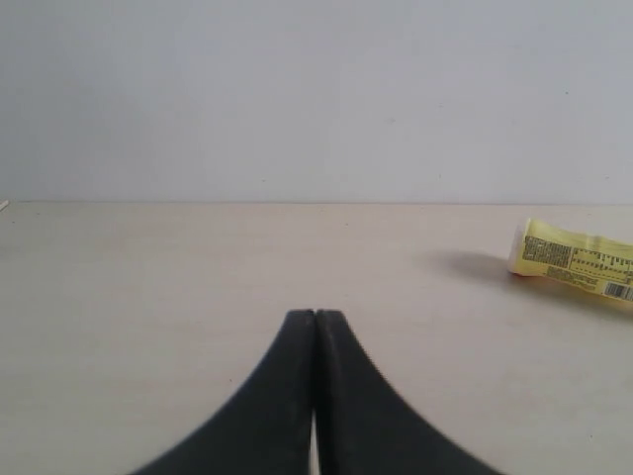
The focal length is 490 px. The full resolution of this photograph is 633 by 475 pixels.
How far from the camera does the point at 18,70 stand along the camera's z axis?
61.4 centimetres

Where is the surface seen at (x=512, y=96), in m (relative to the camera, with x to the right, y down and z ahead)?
(0.266, -0.160, 0.658)

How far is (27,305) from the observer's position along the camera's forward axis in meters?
0.485

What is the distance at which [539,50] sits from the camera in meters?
0.628

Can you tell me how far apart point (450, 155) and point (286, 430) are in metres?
0.670

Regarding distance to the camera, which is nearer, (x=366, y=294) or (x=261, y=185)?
(x=366, y=294)

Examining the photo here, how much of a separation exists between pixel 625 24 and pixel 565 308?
0.381m

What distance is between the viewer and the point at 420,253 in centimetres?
58.9

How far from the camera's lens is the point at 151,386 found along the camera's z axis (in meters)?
0.392

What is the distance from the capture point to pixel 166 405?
37.4 centimetres

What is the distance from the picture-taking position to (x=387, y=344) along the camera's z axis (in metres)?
0.439

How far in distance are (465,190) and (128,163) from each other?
0.489m

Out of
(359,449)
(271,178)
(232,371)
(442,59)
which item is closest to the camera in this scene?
(359,449)

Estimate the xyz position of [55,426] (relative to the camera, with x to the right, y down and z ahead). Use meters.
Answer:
(-0.187, 0.152, 0.355)

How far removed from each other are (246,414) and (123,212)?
26.09 inches

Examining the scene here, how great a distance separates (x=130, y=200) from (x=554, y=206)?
625 millimetres

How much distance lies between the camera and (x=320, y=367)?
0.095 metres

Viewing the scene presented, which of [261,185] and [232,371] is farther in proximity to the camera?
[261,185]

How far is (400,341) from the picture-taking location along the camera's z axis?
1.449 ft

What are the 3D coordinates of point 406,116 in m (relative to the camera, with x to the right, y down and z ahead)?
(0.124, -0.135, 0.665)

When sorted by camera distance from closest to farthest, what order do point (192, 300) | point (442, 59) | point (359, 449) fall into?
point (359, 449) → point (192, 300) → point (442, 59)

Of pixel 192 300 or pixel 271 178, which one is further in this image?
pixel 271 178

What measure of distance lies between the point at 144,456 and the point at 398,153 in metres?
0.497
